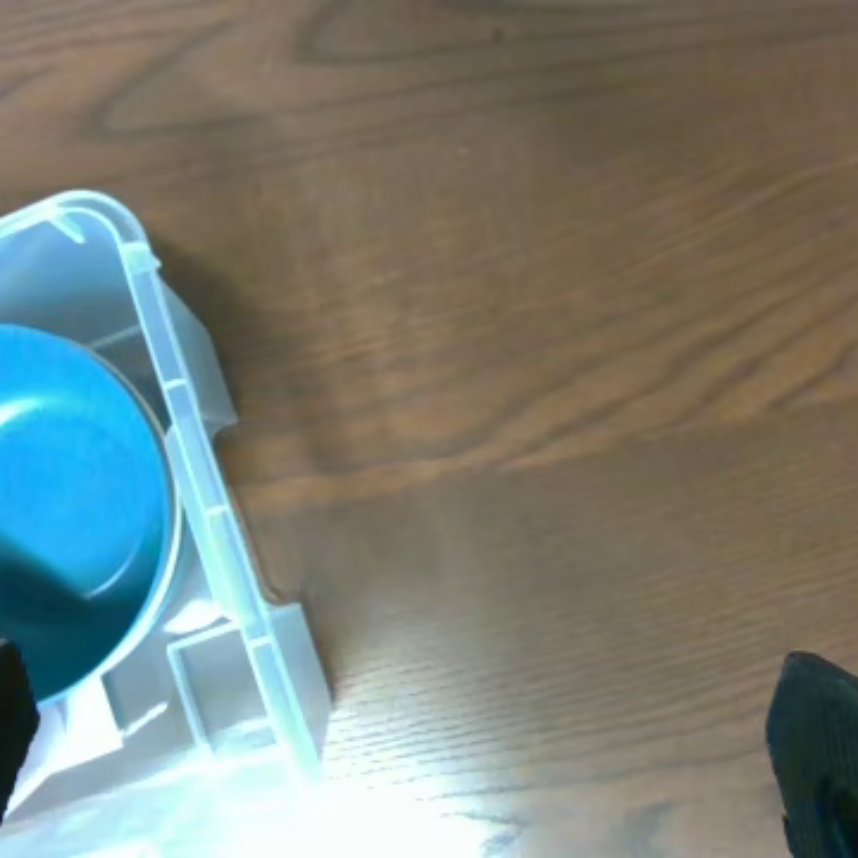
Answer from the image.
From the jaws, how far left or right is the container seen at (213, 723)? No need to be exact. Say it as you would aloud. Ninety-five millimetres left
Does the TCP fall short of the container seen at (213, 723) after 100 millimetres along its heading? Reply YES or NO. YES
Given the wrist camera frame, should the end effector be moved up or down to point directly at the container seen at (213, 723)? Down
